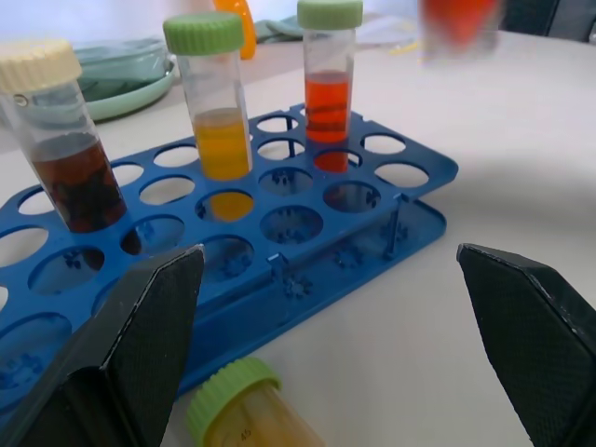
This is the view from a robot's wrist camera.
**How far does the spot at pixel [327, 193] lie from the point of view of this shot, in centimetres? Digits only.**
19.0

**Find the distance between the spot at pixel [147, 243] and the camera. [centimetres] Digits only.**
17.7

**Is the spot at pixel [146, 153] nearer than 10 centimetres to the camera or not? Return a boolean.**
False

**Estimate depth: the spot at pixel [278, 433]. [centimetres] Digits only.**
12.3

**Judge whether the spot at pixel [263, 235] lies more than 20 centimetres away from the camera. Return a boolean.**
False

